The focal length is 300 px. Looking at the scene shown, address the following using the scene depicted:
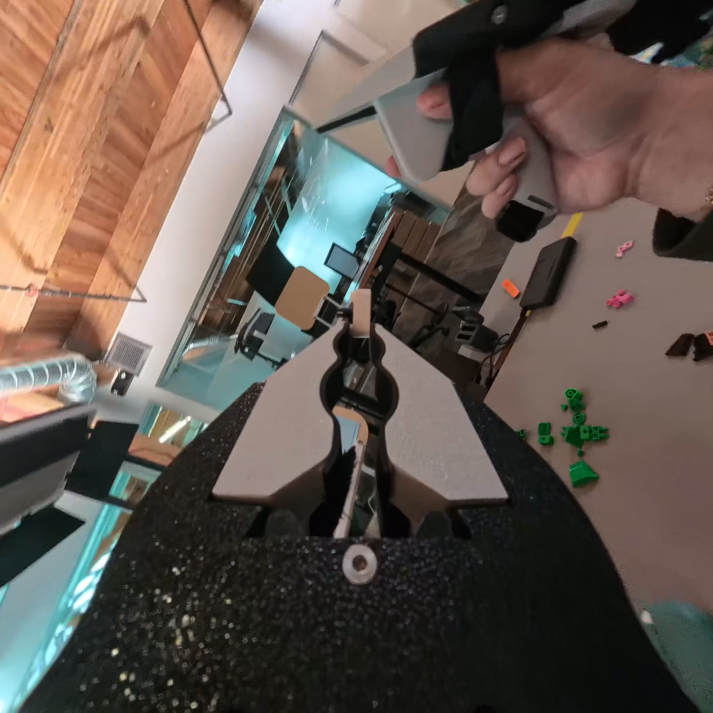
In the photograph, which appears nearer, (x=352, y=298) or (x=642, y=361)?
(x=352, y=298)

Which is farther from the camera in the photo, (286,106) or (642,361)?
(286,106)

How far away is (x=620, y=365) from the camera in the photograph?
0.36 m

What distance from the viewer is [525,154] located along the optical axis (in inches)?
6.39

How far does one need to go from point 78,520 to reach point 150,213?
387.7 centimetres

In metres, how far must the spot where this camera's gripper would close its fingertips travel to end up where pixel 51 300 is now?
4.23

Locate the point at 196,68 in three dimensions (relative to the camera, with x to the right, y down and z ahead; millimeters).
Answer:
(-1761, -3161, 3287)

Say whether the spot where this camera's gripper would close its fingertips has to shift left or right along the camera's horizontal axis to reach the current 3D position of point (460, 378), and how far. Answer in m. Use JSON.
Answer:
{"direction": "right", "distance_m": 0.229}

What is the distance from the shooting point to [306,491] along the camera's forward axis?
0.223 ft

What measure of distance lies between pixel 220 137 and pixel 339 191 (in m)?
1.49

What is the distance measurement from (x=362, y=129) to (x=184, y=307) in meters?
3.14

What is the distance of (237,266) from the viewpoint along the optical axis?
4.01 meters

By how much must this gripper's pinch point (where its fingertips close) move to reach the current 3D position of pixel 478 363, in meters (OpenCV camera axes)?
(0.262, 0.030, 0.491)

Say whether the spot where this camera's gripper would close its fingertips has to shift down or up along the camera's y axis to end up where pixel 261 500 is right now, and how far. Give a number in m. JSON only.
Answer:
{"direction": "down", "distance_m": 0.045}

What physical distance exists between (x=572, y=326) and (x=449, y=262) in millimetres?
2957

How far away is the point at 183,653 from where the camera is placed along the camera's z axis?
4.1 centimetres

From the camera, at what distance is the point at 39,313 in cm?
295.4

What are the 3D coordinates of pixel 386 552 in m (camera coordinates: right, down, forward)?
(0.005, 0.033, 0.051)

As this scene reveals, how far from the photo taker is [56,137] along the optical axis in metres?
2.19

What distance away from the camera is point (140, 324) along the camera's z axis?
3619 mm

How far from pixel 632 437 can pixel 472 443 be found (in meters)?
0.36

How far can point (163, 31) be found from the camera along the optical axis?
2825mm

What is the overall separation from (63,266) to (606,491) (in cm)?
426.3

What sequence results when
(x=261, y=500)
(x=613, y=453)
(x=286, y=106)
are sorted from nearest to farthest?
(x=261, y=500), (x=613, y=453), (x=286, y=106)

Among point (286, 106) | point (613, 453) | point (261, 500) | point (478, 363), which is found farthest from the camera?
point (286, 106)

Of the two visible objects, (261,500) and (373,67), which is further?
(373,67)

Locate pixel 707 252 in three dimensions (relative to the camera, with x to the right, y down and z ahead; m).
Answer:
(0.199, -0.059, 0.169)
